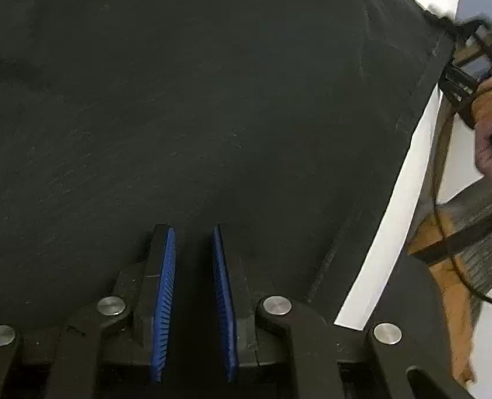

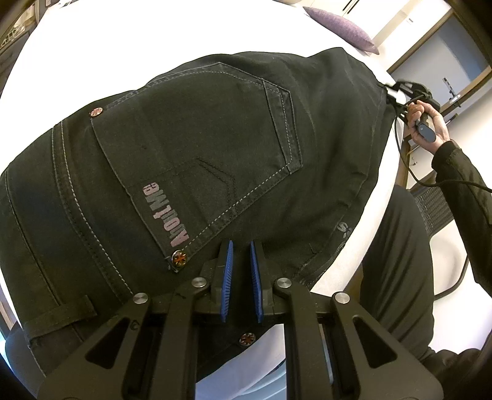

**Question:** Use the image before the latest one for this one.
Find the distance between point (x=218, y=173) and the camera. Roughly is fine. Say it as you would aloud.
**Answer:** Fourteen centimetres.

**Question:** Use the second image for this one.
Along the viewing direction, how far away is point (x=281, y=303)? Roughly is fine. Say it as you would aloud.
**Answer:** Seven centimetres.

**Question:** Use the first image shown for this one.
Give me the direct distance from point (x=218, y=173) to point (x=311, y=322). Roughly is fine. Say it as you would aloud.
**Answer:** Eight centimetres.

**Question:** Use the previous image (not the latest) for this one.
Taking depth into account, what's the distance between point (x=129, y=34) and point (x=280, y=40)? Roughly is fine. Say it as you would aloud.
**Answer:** Eight centimetres.

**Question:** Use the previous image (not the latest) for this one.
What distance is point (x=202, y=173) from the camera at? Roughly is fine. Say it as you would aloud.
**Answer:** Thirteen centimetres.

